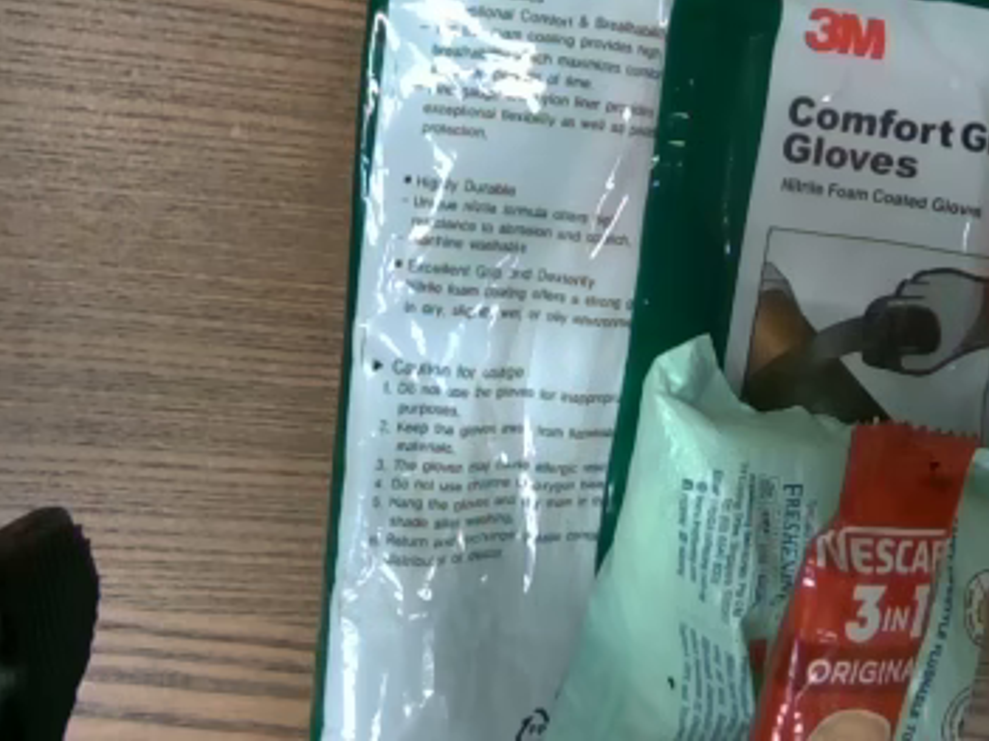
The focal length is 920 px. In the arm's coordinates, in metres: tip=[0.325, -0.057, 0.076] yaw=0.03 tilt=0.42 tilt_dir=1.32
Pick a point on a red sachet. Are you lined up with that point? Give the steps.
Red sachet: at (860, 604)
Spot straight below the gripper: (516, 401)
Offset right in the image ≈ 0.046 m
Offset up in the image ≈ -0.020 m
Image right, in the arm's axes = (cos(yaw), sin(yaw)) = (cos(0.03), sin(0.03)) = (1.000, 0.030)
Image up, in the arm's axes = (-sin(yaw), cos(yaw)) = (-0.030, 1.000)
Move = offset right · image right + offset up · image up = 0.046 · (1.000, 0.030) + (-0.020) · (-0.030, 1.000) = (0.047, -0.019) m
Target = tip + move = (0.325, -0.057) + (0.047, -0.019) = (0.372, -0.076) m
Length of the move = √(0.047² + (-0.019)²) = 0.051 m
Lined up (within 0.02 m)? 0.051 ≥ 0.02, so no
